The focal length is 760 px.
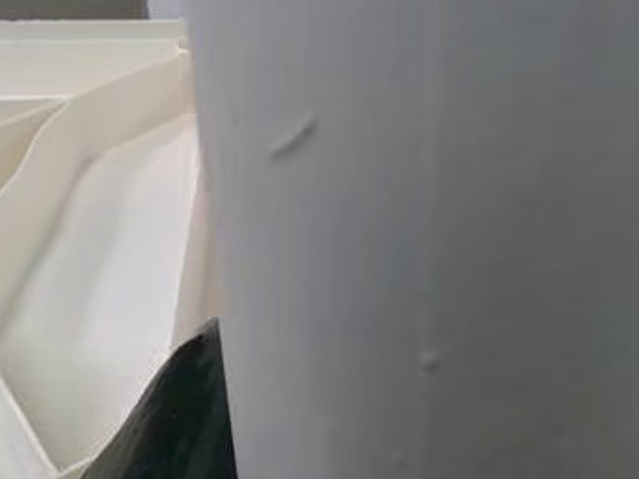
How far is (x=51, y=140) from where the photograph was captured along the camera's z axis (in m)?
0.385

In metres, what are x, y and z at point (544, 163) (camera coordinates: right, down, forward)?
(0.015, -0.005, 0.051)

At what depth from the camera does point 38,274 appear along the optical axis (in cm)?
31.4

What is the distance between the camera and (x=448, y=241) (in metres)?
0.053

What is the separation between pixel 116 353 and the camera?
0.267 metres

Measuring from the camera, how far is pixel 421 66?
0.049 m

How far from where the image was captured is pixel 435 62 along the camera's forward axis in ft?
0.159

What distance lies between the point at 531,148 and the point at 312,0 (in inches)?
0.69

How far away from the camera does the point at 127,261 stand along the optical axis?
0.328 meters

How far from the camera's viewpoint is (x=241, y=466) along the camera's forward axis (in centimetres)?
6.1

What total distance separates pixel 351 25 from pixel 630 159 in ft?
0.069

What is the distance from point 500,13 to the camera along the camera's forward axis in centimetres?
4.7

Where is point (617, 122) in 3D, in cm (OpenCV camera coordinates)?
(2.0, -0.8, 5.0)

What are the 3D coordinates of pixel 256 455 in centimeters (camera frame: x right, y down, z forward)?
(-0.5, 1.7, 5.8)

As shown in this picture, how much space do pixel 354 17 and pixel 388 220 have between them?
0.55 inches
